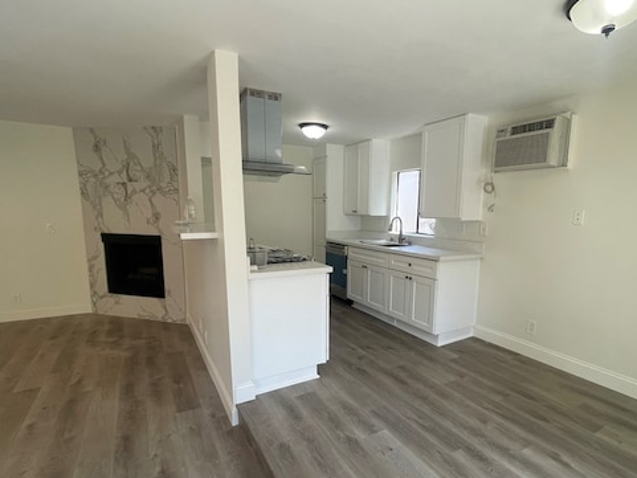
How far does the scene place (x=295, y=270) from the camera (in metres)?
2.52

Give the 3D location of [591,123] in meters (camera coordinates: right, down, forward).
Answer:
(2.15, -0.90, 2.48)

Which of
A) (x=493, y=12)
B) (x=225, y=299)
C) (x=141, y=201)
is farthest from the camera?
(x=141, y=201)

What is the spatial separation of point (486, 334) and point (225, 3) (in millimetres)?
3426

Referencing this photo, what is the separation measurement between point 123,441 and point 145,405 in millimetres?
383

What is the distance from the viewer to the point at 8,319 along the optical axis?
4.49 m

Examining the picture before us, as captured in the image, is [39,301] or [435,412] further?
[39,301]

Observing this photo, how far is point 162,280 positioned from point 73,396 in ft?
6.08

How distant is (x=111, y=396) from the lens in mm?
2695

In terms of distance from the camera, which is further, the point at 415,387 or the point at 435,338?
the point at 435,338

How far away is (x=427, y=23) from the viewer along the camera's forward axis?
5.54 feet

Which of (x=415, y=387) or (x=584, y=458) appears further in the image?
(x=415, y=387)

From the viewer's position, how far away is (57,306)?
15.4ft

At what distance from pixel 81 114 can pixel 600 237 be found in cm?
496

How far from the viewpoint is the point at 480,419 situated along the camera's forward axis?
205cm

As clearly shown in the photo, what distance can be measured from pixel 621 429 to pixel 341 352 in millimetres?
2121

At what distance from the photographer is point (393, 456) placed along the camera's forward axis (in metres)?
1.77

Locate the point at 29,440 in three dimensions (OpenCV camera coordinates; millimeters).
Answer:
(-1744, 1244, 2227)

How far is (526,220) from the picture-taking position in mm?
2941

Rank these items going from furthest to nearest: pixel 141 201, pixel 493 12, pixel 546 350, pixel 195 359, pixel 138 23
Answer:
pixel 141 201 > pixel 195 359 > pixel 546 350 > pixel 138 23 > pixel 493 12

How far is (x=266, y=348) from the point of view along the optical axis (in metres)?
2.49

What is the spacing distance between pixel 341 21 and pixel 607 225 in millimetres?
2396

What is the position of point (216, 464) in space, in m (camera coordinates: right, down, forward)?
(-0.56, 1.28, 1.92)
